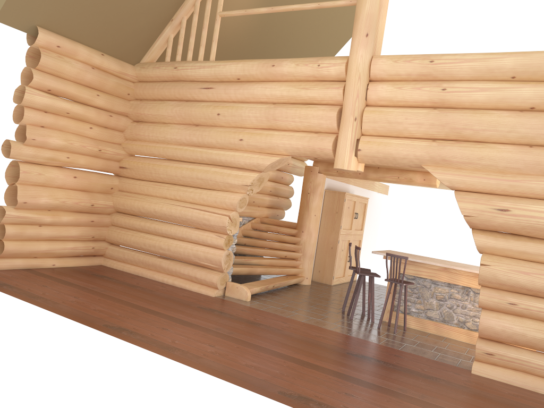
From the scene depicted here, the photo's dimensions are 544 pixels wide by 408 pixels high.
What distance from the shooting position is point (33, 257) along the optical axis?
891cm

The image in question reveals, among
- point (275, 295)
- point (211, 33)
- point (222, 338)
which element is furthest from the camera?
point (211, 33)

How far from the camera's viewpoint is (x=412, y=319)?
28.1ft

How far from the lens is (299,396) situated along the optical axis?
4.79m

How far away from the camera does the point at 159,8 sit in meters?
9.56

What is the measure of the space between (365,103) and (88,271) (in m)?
6.21

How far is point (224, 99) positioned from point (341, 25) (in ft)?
20.3

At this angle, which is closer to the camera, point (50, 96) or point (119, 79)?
point (50, 96)

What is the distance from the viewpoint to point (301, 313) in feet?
27.8

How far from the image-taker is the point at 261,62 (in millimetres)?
8647

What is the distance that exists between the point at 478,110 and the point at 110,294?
6405 mm

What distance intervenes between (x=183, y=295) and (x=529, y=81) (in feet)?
21.2

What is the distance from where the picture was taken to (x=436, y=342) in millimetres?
7804

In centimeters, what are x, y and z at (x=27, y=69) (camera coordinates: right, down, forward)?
(-440, -241, 848)

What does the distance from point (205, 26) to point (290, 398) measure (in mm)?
7538

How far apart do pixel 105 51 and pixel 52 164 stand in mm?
2540

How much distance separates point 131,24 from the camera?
945cm

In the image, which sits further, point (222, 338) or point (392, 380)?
point (222, 338)

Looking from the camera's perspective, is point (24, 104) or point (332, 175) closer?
point (24, 104)

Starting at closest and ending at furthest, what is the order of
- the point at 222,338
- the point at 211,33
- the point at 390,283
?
1. the point at 222,338
2. the point at 390,283
3. the point at 211,33

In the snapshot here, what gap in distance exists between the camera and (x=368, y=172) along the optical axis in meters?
10.9

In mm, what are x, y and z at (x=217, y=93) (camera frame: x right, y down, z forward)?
(-1055, -2147, 9130)

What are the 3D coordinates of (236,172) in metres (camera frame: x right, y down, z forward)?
(-0.66, -0.59, 8.85)
